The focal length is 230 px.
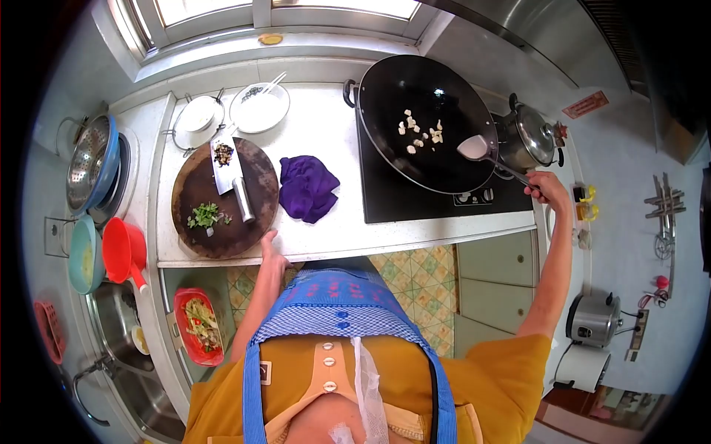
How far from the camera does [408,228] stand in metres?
0.661

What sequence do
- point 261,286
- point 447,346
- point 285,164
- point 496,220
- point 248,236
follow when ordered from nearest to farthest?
1. point 261,286
2. point 248,236
3. point 285,164
4. point 496,220
5. point 447,346

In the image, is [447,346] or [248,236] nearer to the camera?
[248,236]

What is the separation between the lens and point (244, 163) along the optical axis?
0.512m

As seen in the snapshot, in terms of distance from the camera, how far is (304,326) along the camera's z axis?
0.236m

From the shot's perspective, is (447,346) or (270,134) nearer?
(270,134)

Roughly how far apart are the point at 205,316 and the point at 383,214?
0.671m

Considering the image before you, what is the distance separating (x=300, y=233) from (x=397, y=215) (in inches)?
10.83

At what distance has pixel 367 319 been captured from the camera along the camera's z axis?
266 millimetres

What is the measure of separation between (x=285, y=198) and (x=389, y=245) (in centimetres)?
31.0

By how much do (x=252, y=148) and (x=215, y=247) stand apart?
274 millimetres

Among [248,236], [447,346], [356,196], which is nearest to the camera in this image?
[248,236]

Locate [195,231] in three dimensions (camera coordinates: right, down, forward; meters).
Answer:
(-0.454, 0.029, 0.457)

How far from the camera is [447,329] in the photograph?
148.9cm

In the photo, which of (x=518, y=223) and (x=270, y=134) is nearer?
(x=270, y=134)

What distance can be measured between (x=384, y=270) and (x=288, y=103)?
3.677 ft

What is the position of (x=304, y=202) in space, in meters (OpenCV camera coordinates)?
(-0.168, -0.045, 0.549)

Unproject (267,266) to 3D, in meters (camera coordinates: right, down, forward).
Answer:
(-0.217, 0.096, 0.434)

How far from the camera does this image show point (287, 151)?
58.7 cm

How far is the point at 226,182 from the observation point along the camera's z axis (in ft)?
1.578

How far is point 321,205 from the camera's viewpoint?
57.8 centimetres

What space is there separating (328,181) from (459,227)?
445 millimetres

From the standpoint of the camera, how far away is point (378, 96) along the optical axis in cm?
59.4
